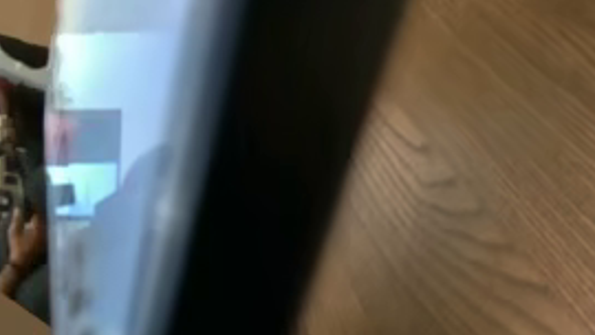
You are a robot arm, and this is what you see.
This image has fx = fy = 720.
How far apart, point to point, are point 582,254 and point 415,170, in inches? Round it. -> About 6 in.
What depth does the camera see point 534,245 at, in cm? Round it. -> Depth: 40 cm.
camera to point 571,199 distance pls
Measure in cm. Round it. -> It's about 39 cm away.
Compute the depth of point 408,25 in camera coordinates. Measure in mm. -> Looks like 534 mm.
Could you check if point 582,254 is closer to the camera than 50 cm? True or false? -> True
